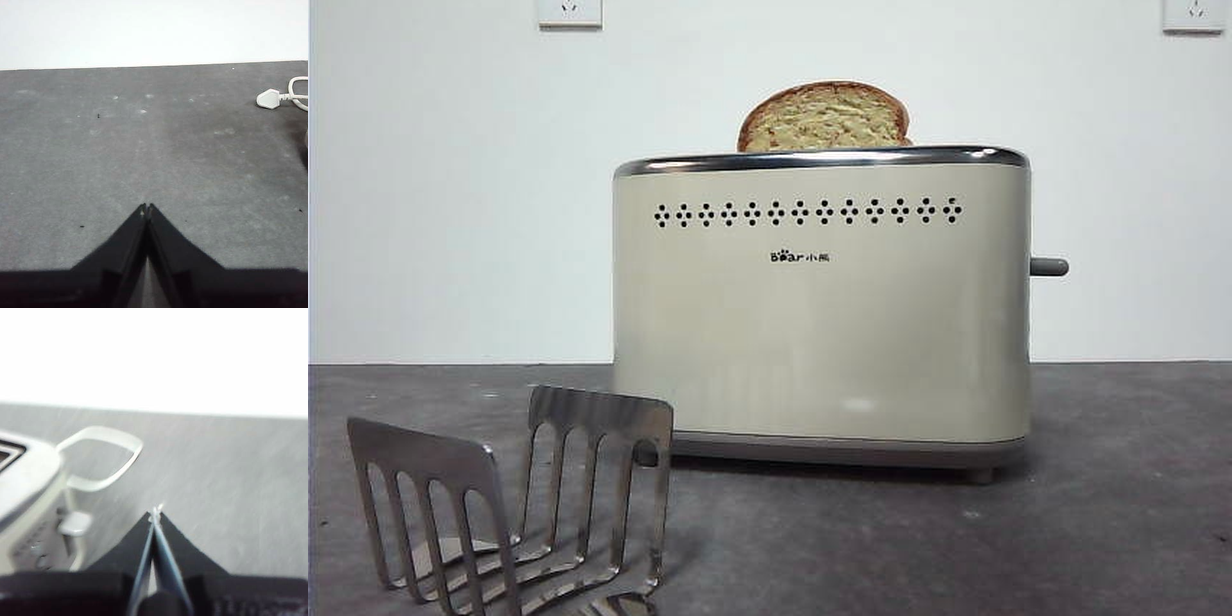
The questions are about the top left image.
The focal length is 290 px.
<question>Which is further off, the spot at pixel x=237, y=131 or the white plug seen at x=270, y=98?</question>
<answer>The white plug seen at x=270, y=98.</answer>
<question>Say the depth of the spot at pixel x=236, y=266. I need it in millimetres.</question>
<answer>245 mm.</answer>
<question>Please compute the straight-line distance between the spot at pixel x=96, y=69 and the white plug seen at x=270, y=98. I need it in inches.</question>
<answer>15.7 in.</answer>
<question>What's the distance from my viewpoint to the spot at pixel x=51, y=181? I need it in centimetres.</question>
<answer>33.5 cm.</answer>
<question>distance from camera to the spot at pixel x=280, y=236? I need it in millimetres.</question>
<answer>273 mm.</answer>
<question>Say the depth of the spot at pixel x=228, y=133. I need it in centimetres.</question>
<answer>43.6 cm.</answer>
